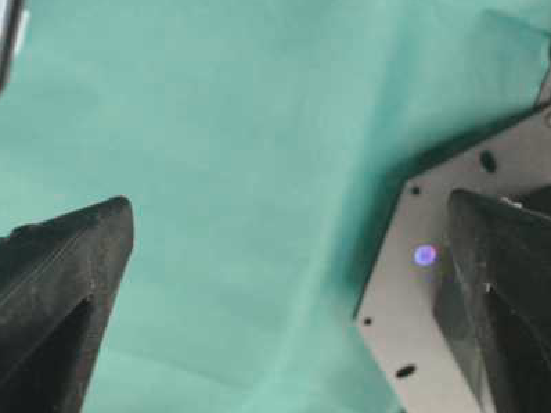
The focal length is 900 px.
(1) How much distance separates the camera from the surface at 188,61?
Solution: The camera is separated from the surface at 188,61 by 449 mm.
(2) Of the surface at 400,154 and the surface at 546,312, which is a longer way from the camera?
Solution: Seen from the camera, of the surface at 400,154 and the surface at 546,312 the further one is the surface at 400,154.
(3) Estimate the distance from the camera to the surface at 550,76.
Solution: The estimated depth of the surface at 550,76 from the camera is 456 mm.
